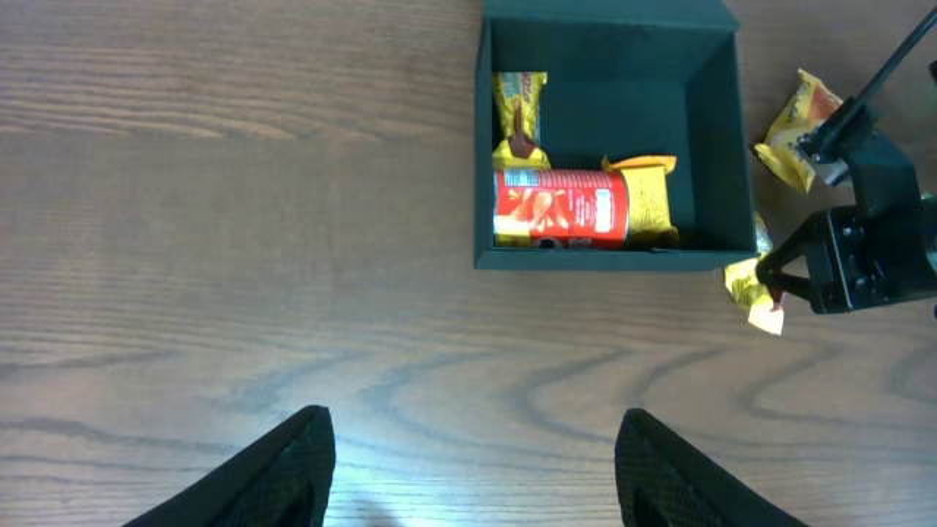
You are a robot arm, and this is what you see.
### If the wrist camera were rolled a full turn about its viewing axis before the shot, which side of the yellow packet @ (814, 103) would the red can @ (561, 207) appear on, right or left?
Left.

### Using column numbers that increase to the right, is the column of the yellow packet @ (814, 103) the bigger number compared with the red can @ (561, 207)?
Yes.

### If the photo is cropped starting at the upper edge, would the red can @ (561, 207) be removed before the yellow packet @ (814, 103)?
No.

